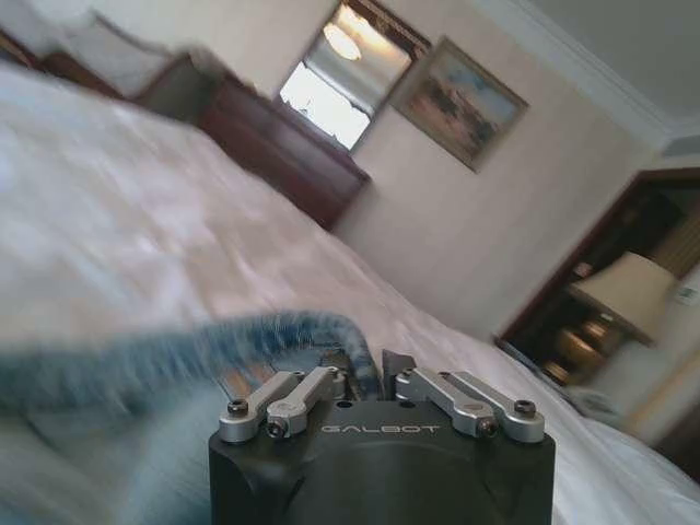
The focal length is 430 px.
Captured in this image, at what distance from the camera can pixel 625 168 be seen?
3144mm

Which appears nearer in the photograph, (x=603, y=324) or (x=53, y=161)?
(x=53, y=161)

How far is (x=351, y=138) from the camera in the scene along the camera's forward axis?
3178 mm

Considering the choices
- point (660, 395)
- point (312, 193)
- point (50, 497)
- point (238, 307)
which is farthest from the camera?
point (312, 193)

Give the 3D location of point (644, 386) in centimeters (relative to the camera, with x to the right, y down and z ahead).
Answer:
(134.2, 54.9, 190.1)

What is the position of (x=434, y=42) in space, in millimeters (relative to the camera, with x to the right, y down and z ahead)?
(639, -1595, 3051)

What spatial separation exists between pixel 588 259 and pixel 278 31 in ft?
9.222

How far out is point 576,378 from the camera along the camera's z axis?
6.911 feet

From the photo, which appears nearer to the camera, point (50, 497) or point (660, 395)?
point (50, 497)

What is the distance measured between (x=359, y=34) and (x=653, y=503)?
10.245 feet

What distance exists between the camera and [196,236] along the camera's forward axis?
56.4 centimetres

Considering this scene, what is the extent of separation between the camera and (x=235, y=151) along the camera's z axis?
2.790 meters

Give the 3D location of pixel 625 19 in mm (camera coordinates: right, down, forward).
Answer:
(1642, -1443, 2497)

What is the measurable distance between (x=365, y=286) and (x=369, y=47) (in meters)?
2.527

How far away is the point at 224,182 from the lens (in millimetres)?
1008

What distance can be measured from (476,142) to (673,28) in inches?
48.54

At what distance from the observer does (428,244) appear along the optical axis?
3.315 m

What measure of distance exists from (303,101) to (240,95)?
56.6 cm

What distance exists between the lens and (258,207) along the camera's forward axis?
0.971 meters

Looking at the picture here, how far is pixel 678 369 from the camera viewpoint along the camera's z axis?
1.813 meters

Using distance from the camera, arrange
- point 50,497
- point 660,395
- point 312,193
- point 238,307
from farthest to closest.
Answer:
1. point 312,193
2. point 660,395
3. point 238,307
4. point 50,497

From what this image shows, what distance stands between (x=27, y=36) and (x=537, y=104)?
3.302 m
